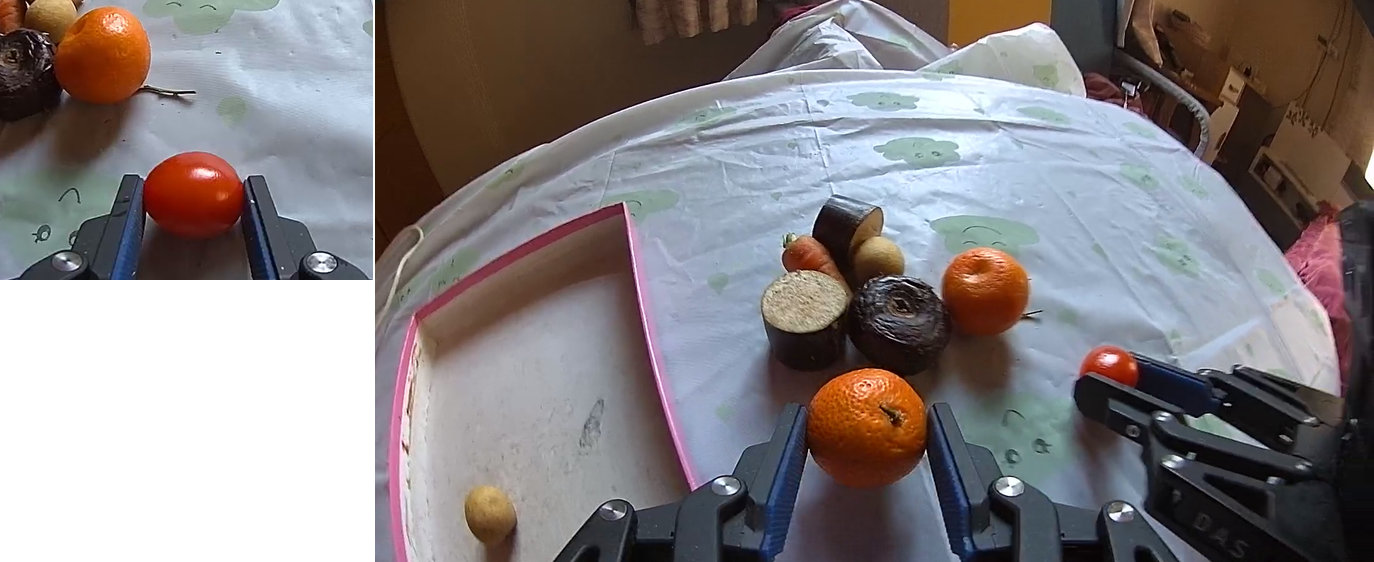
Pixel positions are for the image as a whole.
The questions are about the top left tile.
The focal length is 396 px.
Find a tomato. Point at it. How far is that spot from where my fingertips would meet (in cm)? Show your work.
Where the fingertips would meet: at (194, 192), depth ≈ 12.9 cm
Tomato: at (193, 194), depth ≈ 11.1 cm
Forward = object depth - fingertip depth = 11.1 - 12.9 = -1.8 cm
Right of the fingertips ≈ 0.0 cm
Down from the fingertips ≈ -0.5 cm
Distance = √(forward² + right² + down²) = √((-1.8)² + 0.0² + (-0.5)²) = 1.9 cm
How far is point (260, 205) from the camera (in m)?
0.103
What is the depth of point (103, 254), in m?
0.081
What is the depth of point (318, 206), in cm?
12.3
